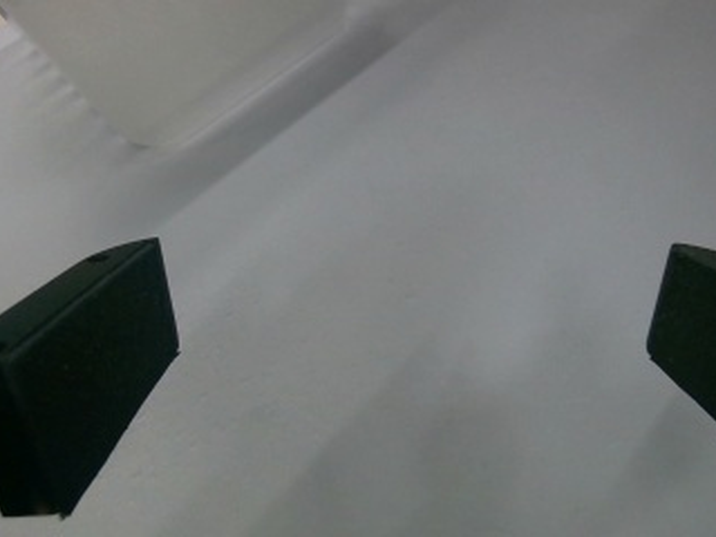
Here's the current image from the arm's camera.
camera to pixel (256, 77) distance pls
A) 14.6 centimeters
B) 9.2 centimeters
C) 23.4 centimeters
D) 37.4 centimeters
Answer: C
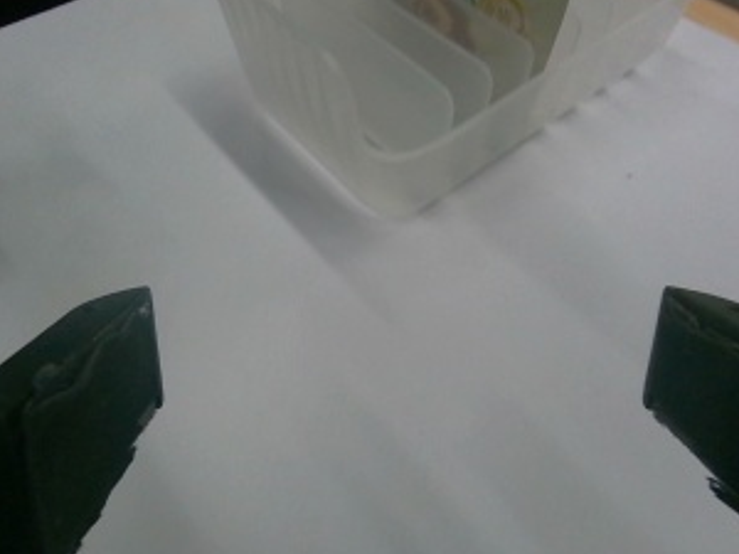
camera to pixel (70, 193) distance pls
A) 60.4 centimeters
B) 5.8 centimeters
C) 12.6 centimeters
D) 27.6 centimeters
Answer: D
